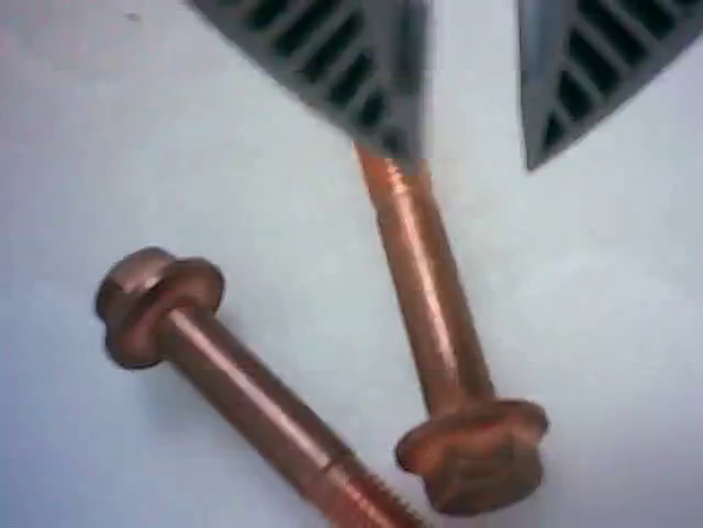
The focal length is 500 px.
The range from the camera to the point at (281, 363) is 7.1 in.
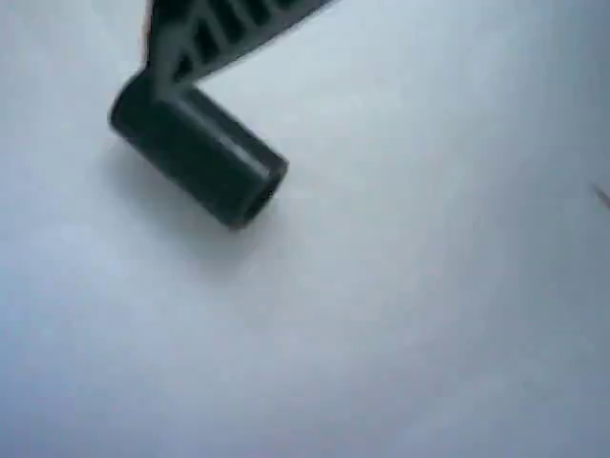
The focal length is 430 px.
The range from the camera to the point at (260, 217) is 8.8 in.
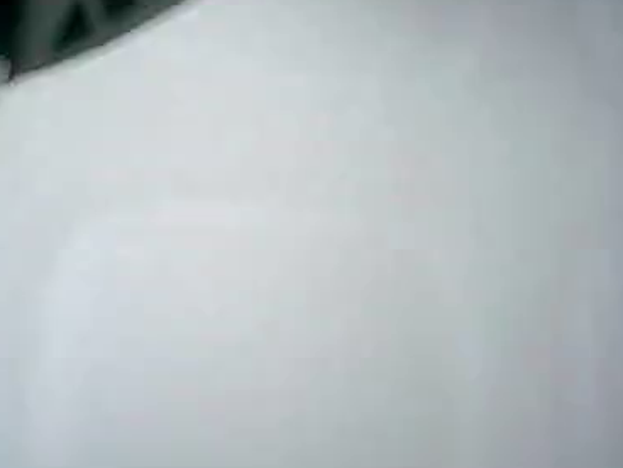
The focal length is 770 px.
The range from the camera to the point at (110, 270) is 8.5 in.
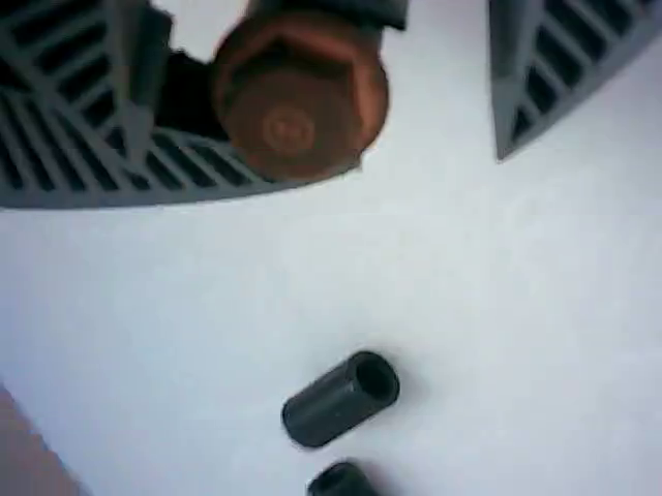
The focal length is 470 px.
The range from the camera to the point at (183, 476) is 7.0 in.
